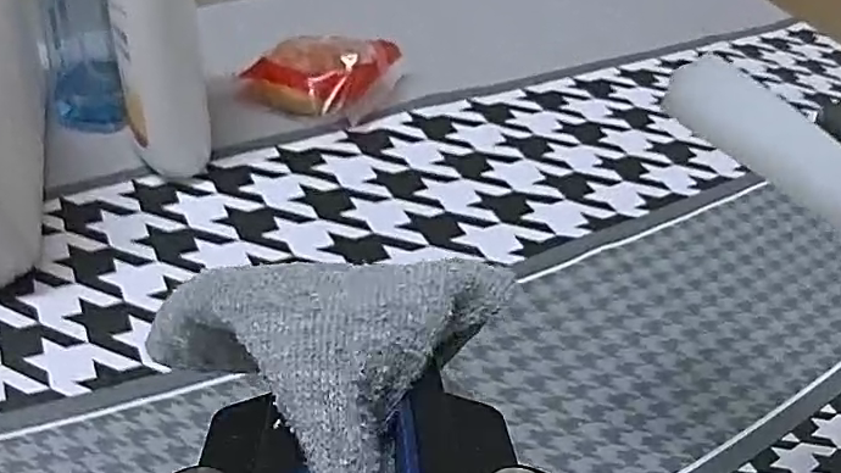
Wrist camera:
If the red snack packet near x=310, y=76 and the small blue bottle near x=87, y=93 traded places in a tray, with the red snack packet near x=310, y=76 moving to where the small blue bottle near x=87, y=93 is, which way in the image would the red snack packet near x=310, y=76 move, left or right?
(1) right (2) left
(2) left
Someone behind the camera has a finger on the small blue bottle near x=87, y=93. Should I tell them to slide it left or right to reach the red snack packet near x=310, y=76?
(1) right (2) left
(1) right
